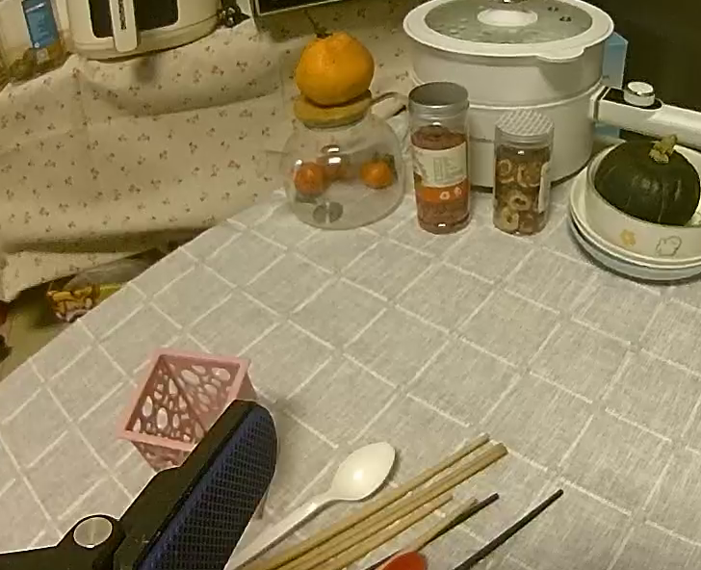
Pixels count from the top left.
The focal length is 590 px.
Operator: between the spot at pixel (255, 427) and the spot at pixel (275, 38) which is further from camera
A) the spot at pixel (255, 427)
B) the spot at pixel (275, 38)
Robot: B
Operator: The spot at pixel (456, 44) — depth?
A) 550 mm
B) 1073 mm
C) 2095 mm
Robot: A
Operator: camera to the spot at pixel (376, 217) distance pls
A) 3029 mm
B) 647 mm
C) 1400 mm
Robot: B
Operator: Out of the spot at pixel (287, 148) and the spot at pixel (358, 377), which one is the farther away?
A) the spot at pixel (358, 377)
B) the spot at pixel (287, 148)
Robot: B
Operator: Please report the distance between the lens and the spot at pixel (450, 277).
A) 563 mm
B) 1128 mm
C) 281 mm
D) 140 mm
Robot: A
